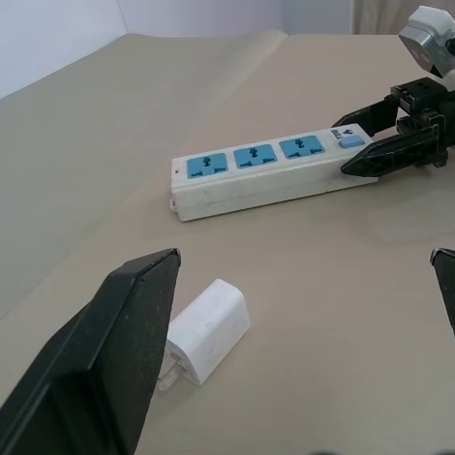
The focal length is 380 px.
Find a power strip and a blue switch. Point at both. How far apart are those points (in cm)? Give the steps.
Power strip: pixel (287, 168), depth ≈ 31.0 cm
Blue switch: pixel (353, 140), depth ≈ 32.5 cm
Difference in the image plane ≈ 6.5 cm
Depth difference = 32.5 - 31.0 = 1.5 cm
Distance = sqrt(difference in the image plane^2 + depth difference^2) = sqrt(6.5^2 + 1.5^2) = 6.7 cm
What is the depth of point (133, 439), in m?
0.072
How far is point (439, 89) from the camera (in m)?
0.310
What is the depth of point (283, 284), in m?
0.259
